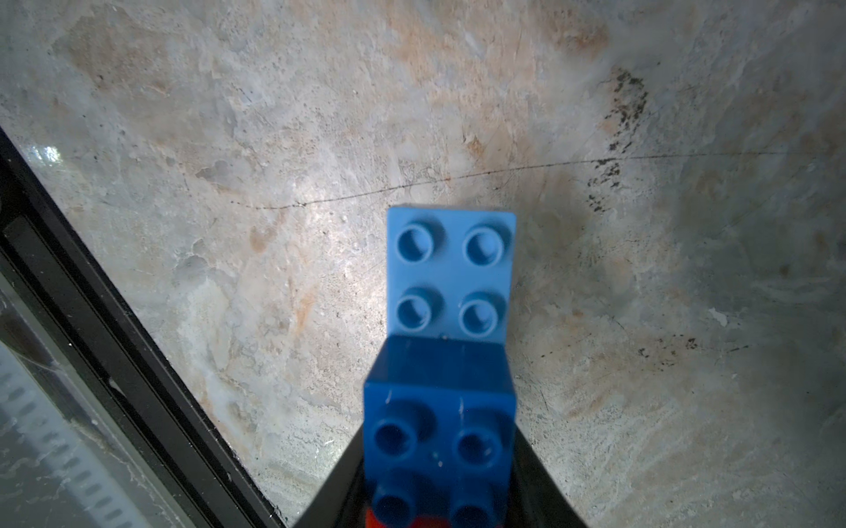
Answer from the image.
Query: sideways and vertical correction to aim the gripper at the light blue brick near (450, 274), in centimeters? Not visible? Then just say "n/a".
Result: right by 0.5; up by 5.3
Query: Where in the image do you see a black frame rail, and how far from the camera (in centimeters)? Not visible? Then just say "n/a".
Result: (114, 342), 18.3 cm
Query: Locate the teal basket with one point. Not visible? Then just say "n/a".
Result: n/a
